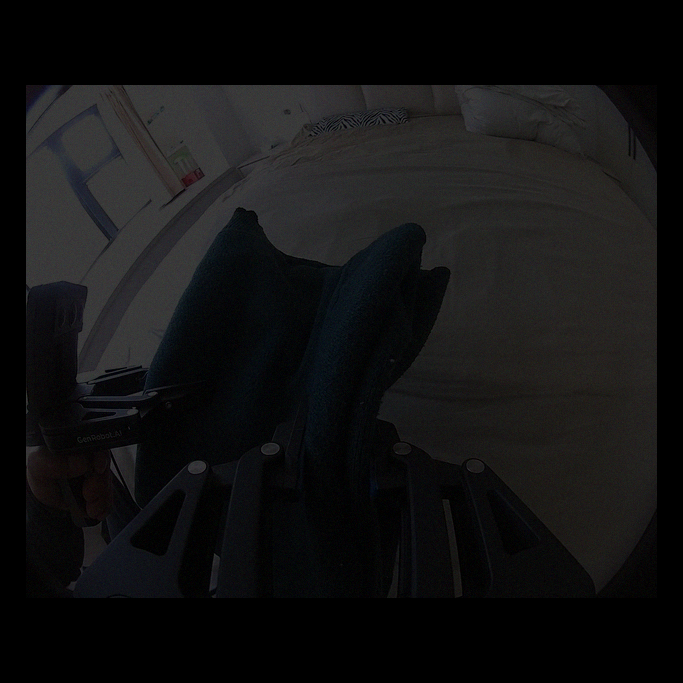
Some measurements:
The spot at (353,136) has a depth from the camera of ninety-four centimetres.
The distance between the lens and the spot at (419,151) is sixty-three centimetres.
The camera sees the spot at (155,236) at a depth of one hundred eighteen centimetres.
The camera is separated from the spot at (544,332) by twenty-three centimetres.
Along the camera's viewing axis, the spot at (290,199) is sixty centimetres out.
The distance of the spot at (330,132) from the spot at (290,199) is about one hundred centimetres.
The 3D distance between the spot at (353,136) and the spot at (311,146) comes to twenty-three centimetres.
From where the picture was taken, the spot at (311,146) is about ninety-eight centimetres away.
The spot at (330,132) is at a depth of one hundred nine centimetres.
